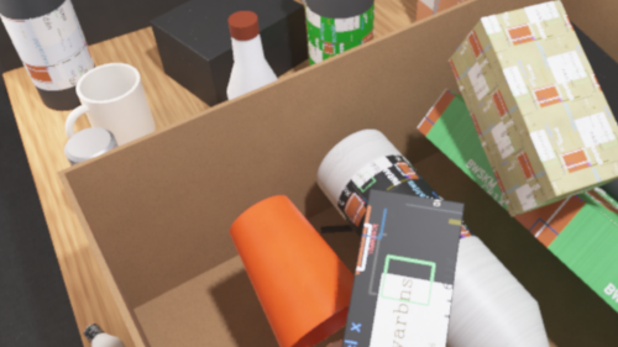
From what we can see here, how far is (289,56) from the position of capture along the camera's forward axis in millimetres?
934

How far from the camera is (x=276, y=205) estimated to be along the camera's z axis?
53.6cm

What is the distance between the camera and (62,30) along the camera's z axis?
83.7cm

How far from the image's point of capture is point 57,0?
0.814 meters

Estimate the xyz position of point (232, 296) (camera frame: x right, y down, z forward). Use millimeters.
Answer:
(-82, 134, 688)

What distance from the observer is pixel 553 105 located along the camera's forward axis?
49.8 cm

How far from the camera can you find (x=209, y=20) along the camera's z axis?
88.5 cm

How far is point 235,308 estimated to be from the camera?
67.8 centimetres

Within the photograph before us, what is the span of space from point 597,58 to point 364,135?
26.5cm

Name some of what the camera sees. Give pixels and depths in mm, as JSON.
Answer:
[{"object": "box", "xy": [403, 289], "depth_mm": 417}]

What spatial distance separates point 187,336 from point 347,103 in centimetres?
29.4

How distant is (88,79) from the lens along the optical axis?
83.7 centimetres

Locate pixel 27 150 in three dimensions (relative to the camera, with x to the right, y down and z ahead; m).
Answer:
(-0.382, -0.032, 0.868)
